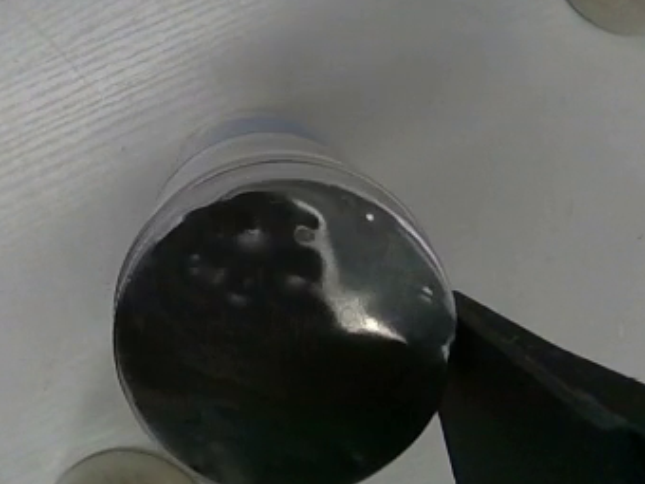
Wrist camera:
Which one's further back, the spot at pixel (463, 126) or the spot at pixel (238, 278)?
The spot at pixel (463, 126) is more distant.
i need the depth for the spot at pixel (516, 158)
Roughly 0.27 m from the viewpoint.
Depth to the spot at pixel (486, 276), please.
Roughly 0.28 m from the viewpoint.
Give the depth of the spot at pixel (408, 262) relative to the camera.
Close to 0.11 m.
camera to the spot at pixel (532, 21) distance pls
Roughly 0.26 m from the viewpoint.
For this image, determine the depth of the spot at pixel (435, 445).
0.30 m or so.
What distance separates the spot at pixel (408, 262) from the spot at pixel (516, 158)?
My estimate is 0.17 m.
